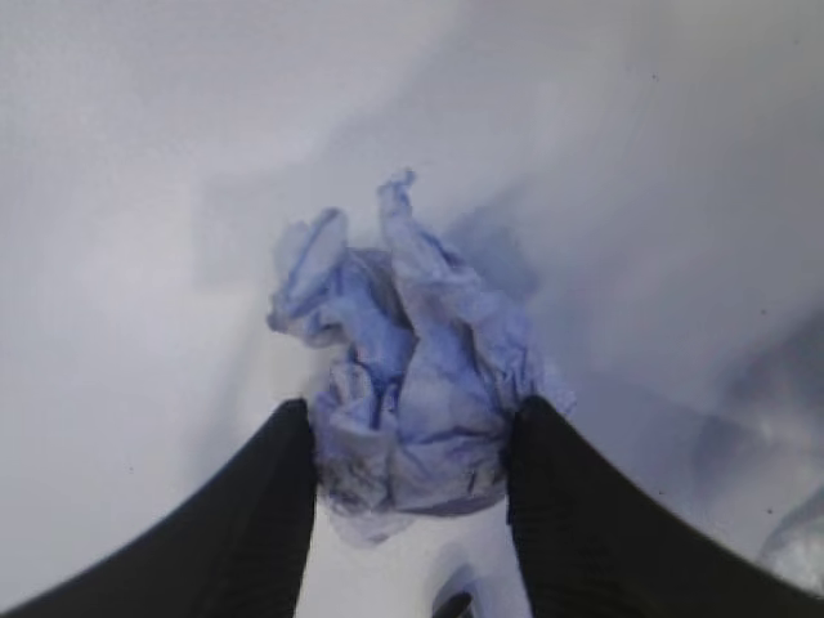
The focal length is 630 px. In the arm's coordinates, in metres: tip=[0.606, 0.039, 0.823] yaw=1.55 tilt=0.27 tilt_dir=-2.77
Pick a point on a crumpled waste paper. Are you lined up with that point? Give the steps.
Crumpled waste paper: at (411, 385)
Where the gripper would land: (408, 417)
Offset right in the image ~ 0.002 m
Offset up in the image ~ 0.009 m
Image right, in the arm's axes = (cos(yaw), sin(yaw)) = (cos(1.55), sin(1.55)) = (0.021, 1.000)
Image up, in the arm's axes = (-sin(yaw), cos(yaw)) = (-1.000, 0.021)
Move = offset right * image right + offset up * image up = 0.002 * (0.021, 1.000) + 0.009 * (-1.000, 0.021) = (-0.009, 0.002) m
Goal = tip + move = (0.606, 0.039) + (-0.009, 0.002) = (0.597, 0.041) m
Distance to move = sqrt((-0.009)**2 + 0.002**2) = 0.009 m
Lined up (within 0.02 m)? 0.009 < 0.02, so yes
